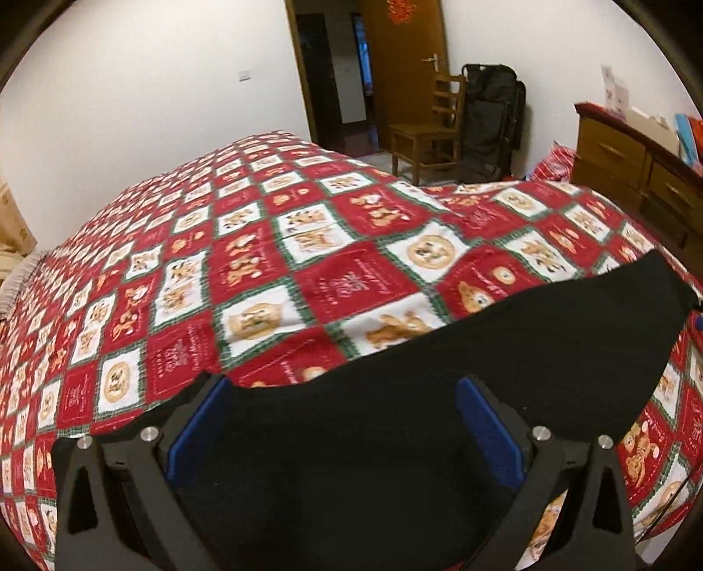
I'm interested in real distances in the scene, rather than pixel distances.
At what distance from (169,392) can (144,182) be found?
4.665ft

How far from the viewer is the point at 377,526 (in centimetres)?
11.0

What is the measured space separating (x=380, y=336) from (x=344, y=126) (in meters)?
4.214

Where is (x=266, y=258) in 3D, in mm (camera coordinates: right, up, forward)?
(-94, 50, 313)

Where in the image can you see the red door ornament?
(399, 11)

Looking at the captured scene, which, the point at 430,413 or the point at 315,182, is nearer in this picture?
the point at 430,413

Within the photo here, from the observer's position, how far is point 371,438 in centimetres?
14.6

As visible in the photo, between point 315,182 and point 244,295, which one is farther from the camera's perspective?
point 315,182

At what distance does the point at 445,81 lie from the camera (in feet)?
4.512

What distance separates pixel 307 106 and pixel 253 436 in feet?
8.040

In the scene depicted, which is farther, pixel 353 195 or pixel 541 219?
pixel 353 195

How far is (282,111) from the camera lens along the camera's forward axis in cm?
178.8

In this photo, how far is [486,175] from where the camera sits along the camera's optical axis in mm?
1456

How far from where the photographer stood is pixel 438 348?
18.0 cm

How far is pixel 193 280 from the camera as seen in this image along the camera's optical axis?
311mm

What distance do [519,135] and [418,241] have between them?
1603mm

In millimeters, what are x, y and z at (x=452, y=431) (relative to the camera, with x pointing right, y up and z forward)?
(67, -81, 142)

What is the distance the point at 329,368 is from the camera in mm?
201

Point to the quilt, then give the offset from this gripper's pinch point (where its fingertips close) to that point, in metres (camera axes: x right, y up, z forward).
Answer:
[360,281], offset (0.017, 0.053, 0.130)
